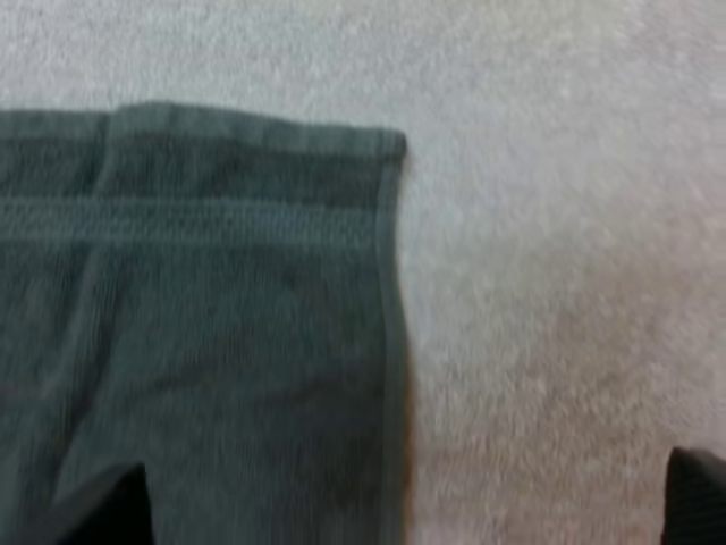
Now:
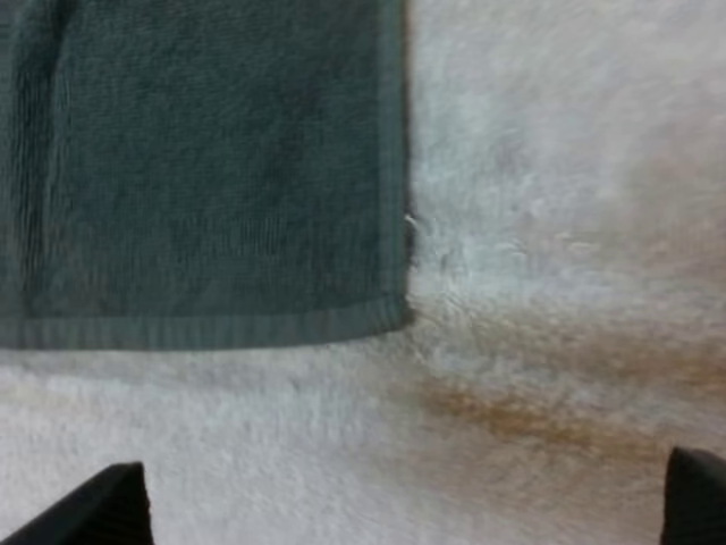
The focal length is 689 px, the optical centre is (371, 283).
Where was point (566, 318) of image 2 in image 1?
out of view
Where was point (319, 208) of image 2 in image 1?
out of view
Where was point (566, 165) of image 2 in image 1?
out of view
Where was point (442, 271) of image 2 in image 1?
out of view
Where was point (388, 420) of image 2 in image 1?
out of view
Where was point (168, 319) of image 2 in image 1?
out of view
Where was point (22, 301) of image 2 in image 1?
out of view
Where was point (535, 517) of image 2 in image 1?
out of view
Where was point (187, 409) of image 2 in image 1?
out of view
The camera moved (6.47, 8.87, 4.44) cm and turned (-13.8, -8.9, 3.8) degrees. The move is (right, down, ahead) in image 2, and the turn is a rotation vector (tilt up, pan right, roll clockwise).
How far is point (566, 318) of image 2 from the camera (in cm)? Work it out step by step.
In image 1: out of view, so can't triangulate
Estimated depth ≈ 25.2 cm
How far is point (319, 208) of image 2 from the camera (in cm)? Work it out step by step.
In image 1: out of view, so can't triangulate
Estimated depth ≈ 26.9 cm
